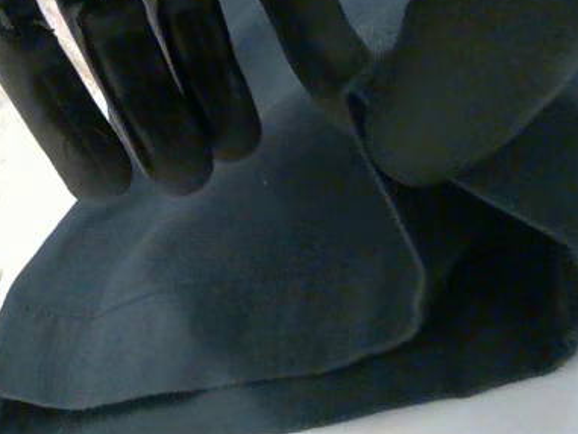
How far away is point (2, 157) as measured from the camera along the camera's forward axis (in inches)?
22.82

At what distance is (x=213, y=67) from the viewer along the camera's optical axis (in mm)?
130

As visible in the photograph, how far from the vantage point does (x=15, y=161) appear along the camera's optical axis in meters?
0.588

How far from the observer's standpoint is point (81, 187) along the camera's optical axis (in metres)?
0.122

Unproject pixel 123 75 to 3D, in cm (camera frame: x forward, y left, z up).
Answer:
(11.9, 3.4, 2.9)

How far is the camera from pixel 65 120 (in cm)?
11.6

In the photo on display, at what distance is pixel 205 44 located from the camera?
12.9cm

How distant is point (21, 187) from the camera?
558mm

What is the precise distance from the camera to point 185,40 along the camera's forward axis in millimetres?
128

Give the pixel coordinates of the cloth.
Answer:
[267, 287]

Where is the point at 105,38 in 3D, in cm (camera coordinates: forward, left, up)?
(11.6, 3.7, 3.6)
